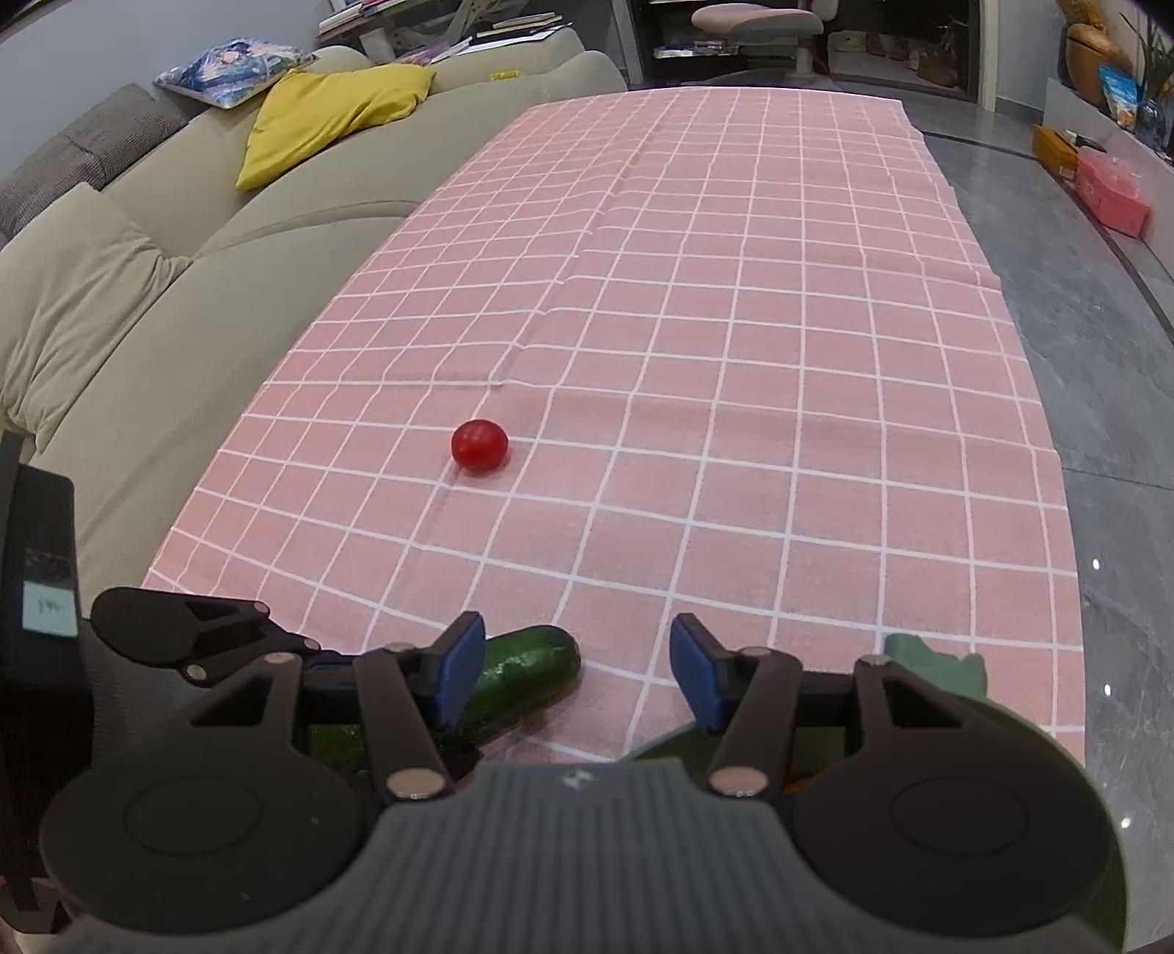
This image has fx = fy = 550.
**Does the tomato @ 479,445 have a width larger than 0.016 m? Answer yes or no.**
yes

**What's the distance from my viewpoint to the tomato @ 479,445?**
approx. 29.1 cm

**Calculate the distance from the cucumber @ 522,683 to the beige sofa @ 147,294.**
approx. 94.1 cm

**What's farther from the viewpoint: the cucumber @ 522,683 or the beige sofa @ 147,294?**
the beige sofa

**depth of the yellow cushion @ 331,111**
approx. 90.3 cm

